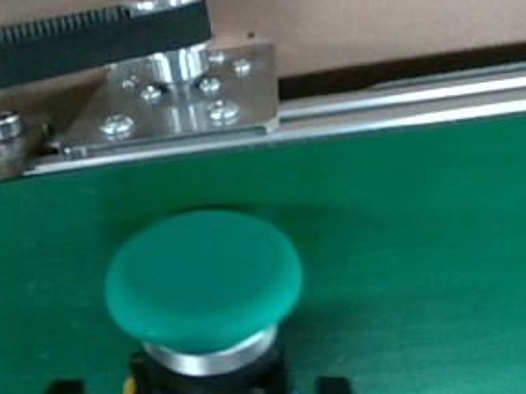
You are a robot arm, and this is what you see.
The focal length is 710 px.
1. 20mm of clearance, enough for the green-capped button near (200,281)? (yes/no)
No
